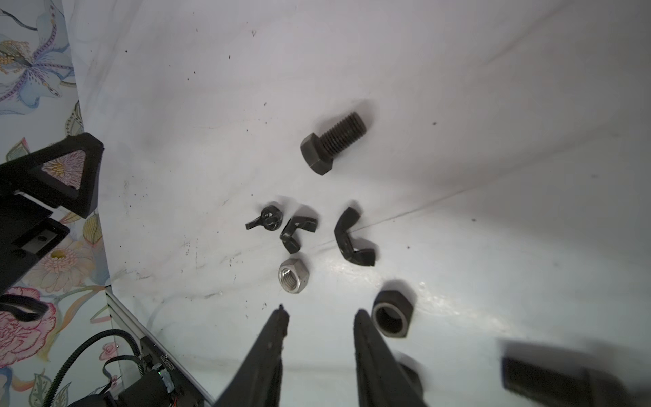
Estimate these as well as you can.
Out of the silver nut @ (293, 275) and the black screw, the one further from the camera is the silver nut.
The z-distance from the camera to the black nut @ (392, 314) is 14.3 cm.
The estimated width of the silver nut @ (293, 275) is 2.6 cm.
